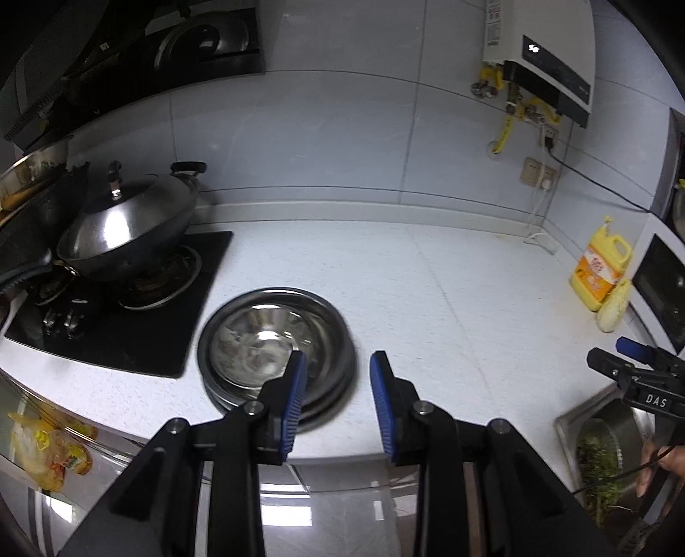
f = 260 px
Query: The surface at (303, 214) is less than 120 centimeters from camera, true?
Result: yes
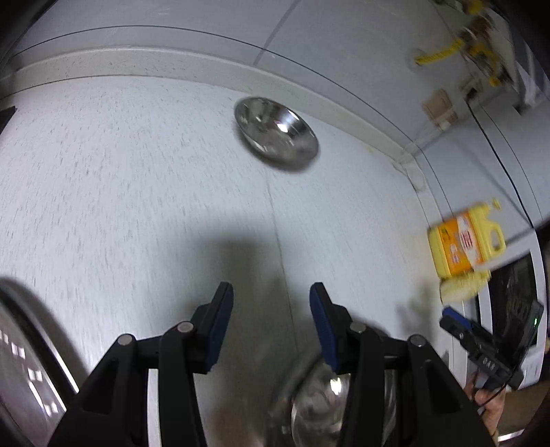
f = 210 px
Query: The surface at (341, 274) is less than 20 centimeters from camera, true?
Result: no
